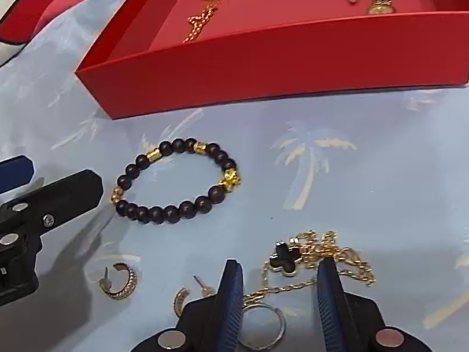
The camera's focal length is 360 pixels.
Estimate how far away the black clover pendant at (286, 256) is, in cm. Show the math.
True size ~ 1.5 cm
Endpoints: (280, 271), (295, 238)
Size in pixels = sqrt((295 - 280)**2 + (271 - 238)**2) = 36 px
Distance = focal length * true size / size in pixels = 360 * 1.5 / 36 = 15.0 cm
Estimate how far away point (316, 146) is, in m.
0.182
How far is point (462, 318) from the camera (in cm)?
11.4
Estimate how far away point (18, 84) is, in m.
0.346
